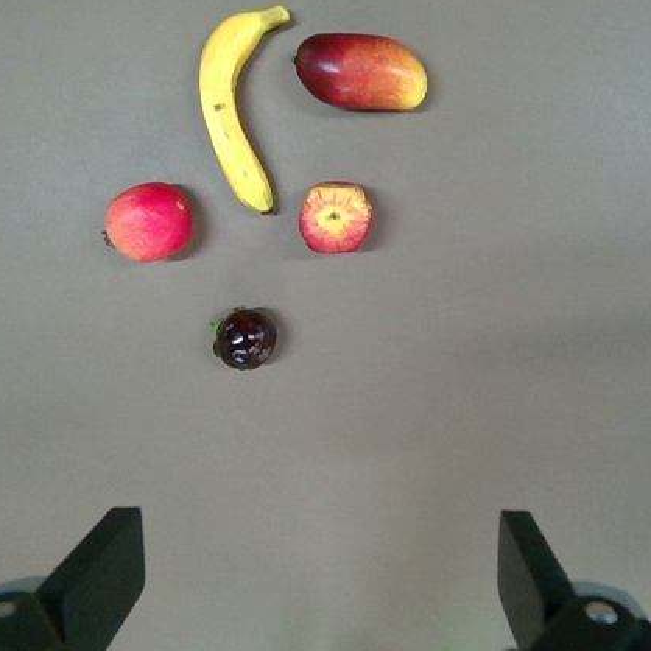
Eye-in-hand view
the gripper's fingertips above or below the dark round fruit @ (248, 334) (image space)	below
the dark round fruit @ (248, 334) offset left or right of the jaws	left by 9.8 centimetres
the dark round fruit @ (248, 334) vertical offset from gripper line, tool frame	up by 0.5 centimetres
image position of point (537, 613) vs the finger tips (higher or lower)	lower
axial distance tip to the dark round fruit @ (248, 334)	42.8 centimetres
